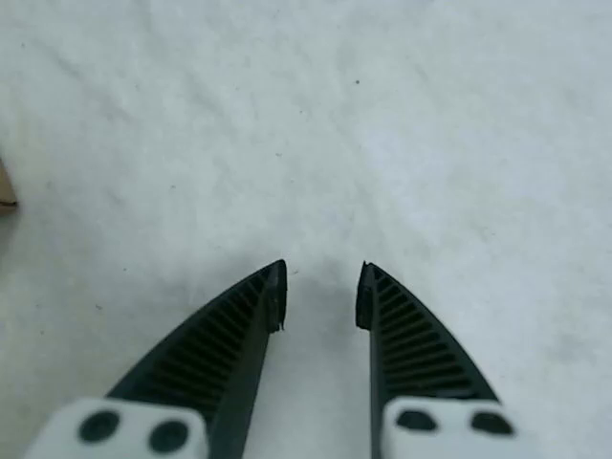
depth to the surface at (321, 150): 14.7 centimetres
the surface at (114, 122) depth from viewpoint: 15.2 centimetres
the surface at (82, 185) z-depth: 15.1 centimetres
